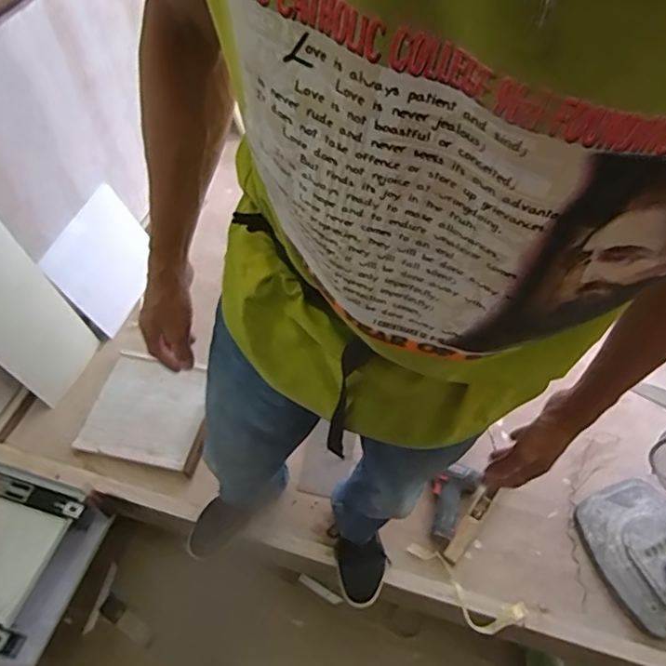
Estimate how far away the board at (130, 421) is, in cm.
137.4
